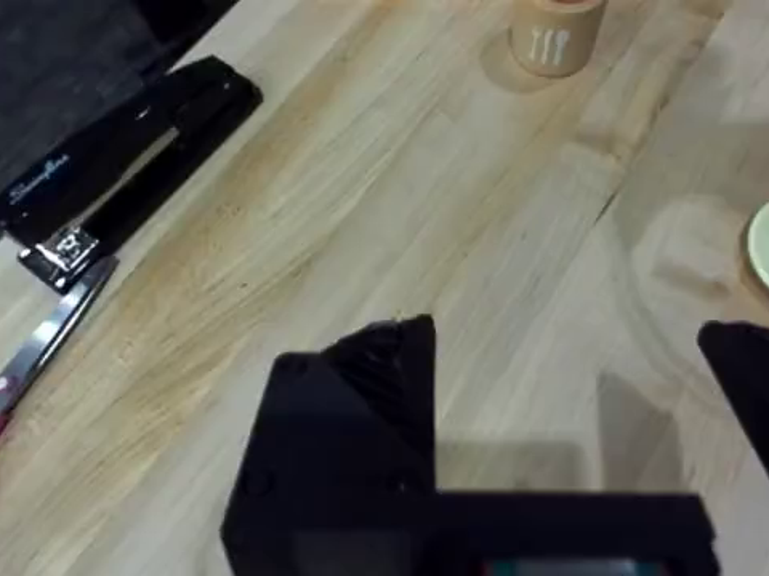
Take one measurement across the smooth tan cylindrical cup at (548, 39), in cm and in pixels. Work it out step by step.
Real size ≈ 5.9 cm
Edges: (508, 39), (595, 39)
Size in pixels = 595 − 508 = 87 px
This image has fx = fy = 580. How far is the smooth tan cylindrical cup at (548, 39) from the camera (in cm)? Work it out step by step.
Distance from the camera = focal length × real size ÷ size in pixels = 580 × 5.9 ÷ 87 = 39.3 cm
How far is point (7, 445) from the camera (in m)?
0.328
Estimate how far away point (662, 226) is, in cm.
37.2
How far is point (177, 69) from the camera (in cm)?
37.0
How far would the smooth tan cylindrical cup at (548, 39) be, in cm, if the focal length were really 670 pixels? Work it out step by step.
Distance from the camera = focal length × real size ÷ size in pixels = 670 × 5.9 ÷ 87 = 45.4 cm
